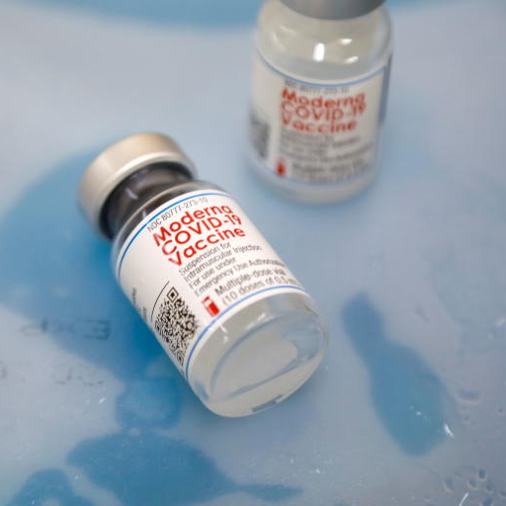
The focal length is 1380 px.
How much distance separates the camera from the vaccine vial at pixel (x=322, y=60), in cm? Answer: 24.4 centimetres
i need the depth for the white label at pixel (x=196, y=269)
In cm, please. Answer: 22.6 centimetres
